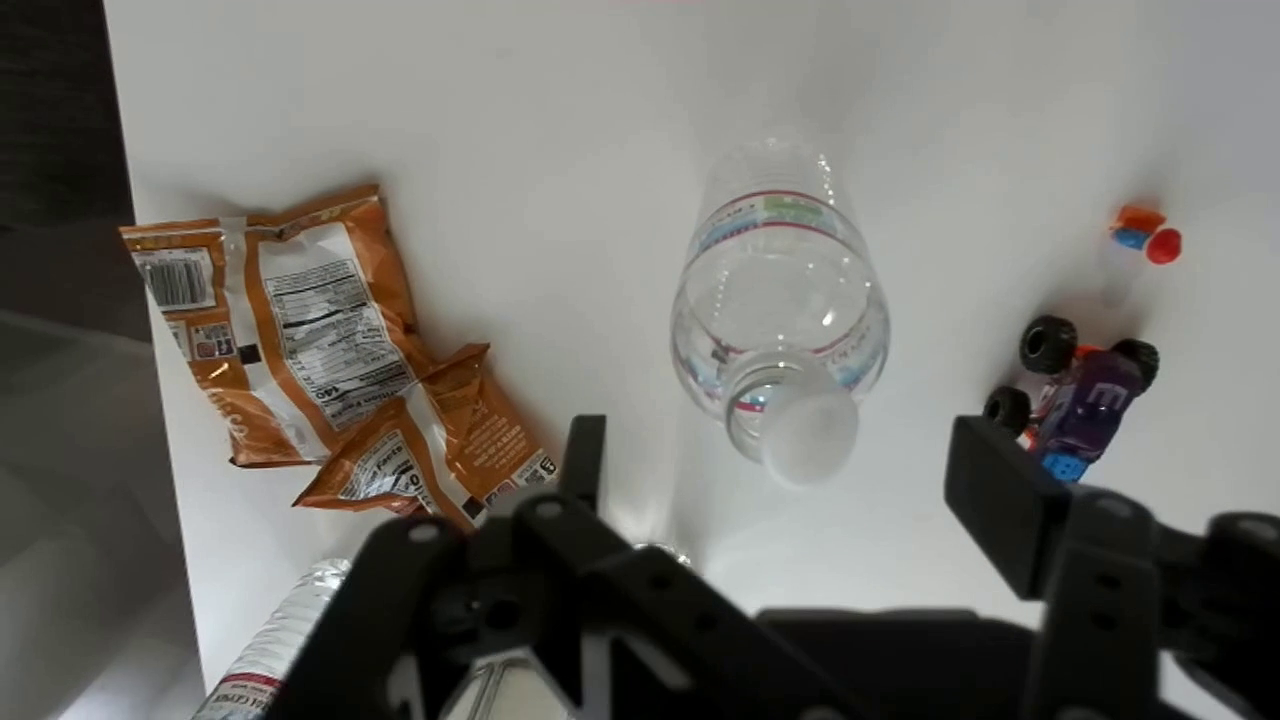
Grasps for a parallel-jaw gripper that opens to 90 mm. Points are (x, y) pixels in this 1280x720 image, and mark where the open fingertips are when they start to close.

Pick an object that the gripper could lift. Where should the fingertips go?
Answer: [[1101, 264], [1174, 190]]

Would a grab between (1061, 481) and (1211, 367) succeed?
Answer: No

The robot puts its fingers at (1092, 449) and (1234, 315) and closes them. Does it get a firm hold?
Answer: No

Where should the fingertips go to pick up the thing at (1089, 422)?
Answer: [[1020, 450], [1114, 313]]

